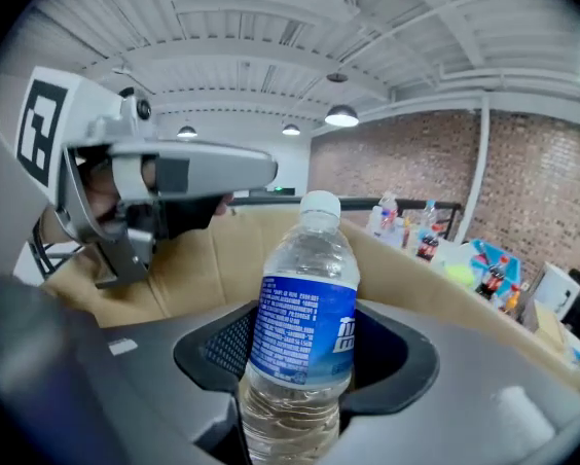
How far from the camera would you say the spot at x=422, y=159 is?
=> 1.87 m
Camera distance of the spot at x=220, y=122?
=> 4.30 m
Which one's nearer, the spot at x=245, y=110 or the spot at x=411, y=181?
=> The spot at x=411, y=181
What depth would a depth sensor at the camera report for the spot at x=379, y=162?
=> 2.75 m
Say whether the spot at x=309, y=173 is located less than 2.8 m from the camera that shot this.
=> No
